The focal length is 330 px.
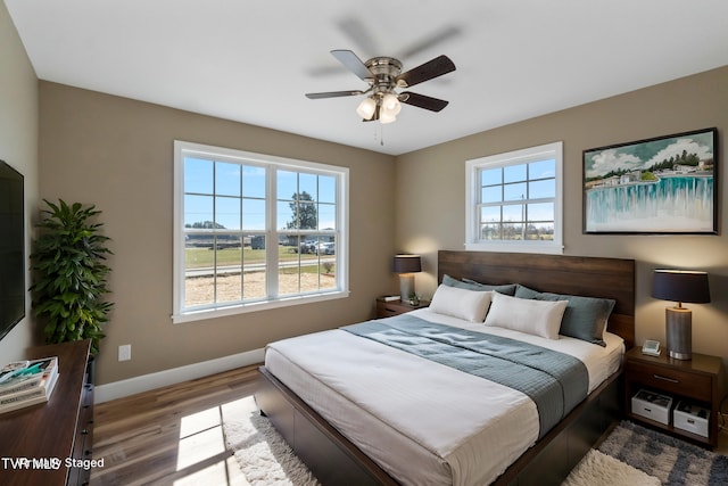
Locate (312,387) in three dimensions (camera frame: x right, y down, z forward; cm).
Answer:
(-33, 91, 210)

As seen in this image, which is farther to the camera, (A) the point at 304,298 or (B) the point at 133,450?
(A) the point at 304,298

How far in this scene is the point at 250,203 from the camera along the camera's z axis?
3814mm

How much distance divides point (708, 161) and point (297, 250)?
392 centimetres

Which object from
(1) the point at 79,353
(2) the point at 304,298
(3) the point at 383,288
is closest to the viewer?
(1) the point at 79,353

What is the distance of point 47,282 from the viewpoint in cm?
238

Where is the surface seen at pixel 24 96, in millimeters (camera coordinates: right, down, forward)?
(-2274, -983, 2229)

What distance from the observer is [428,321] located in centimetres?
338

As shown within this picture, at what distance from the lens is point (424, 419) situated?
1.59 metres

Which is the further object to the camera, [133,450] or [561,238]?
[561,238]

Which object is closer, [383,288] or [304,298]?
[304,298]

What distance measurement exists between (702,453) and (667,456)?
0.25m

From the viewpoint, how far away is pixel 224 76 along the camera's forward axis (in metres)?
2.61

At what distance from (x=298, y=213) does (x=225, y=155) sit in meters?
1.08

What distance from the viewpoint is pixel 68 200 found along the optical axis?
2.76 meters

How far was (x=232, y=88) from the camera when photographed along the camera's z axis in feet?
9.20

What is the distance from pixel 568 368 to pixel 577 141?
220cm

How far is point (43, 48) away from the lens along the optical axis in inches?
87.9

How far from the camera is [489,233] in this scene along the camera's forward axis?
13.4 feet

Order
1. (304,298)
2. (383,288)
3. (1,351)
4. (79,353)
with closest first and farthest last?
(1,351) < (79,353) < (304,298) < (383,288)

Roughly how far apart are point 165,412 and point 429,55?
3.43 metres

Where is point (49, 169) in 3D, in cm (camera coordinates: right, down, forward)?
(-253, -59, 267)

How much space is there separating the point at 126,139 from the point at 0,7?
1.32 metres
